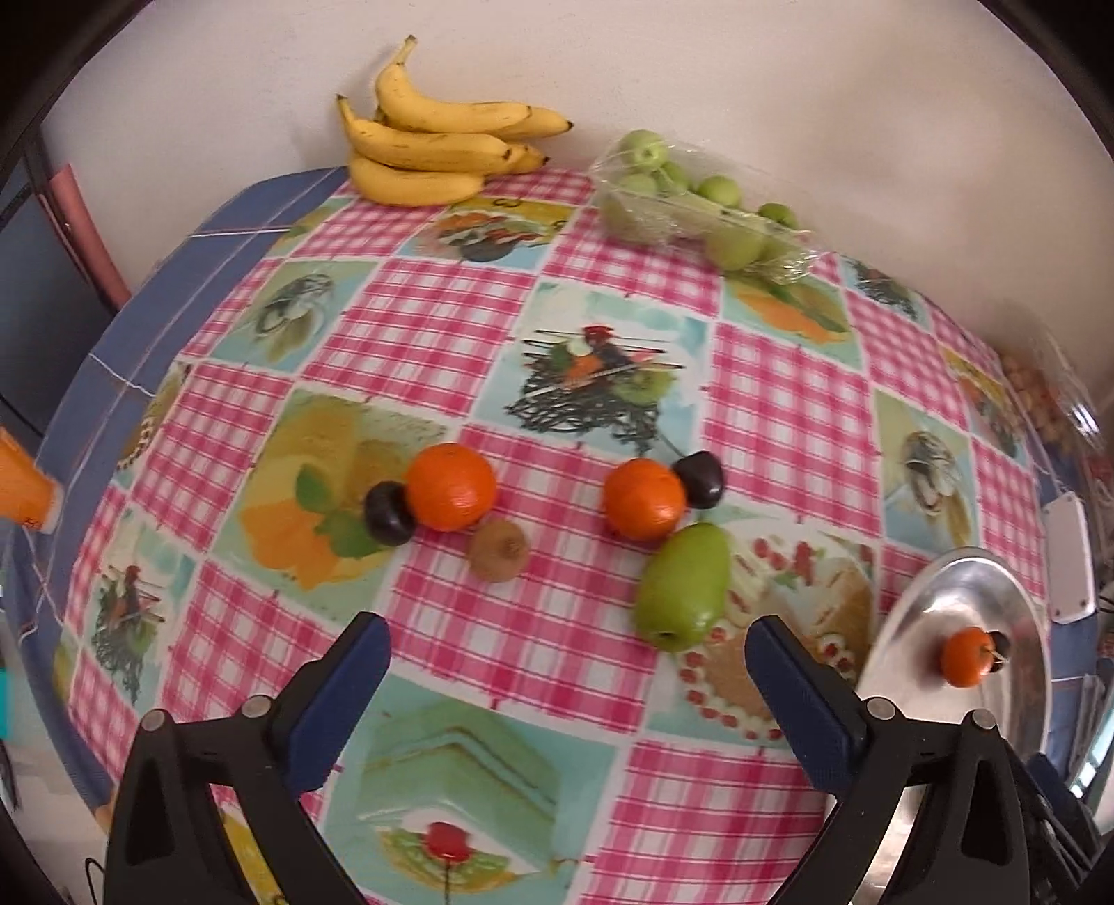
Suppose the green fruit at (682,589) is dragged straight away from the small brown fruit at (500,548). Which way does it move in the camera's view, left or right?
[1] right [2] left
[1]
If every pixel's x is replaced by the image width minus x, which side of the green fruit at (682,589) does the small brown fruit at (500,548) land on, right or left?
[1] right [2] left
[1]
